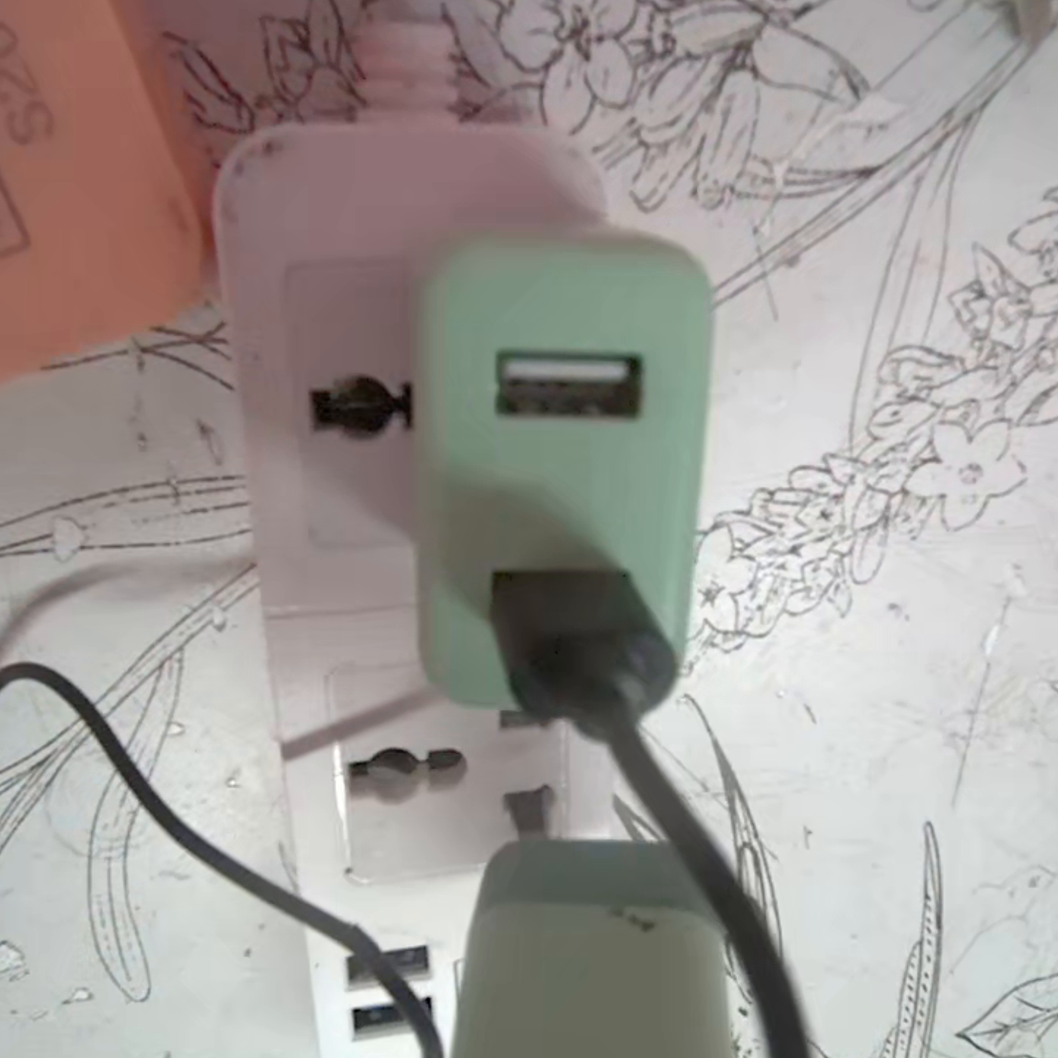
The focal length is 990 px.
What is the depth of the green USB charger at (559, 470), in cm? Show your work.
True size ~ 2.5 cm
Opposite edges: (418, 463), (700, 478)
Size in the image = sqrt((700 - 418)**2 + (478 - 463)**2) = 282 px
Distance from the camera = focal length * true size / size in the image = 990 * 2.5 / 282 = 8.8 cm
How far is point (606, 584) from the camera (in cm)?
8.6
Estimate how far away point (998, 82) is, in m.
0.159
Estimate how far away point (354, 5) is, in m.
0.137
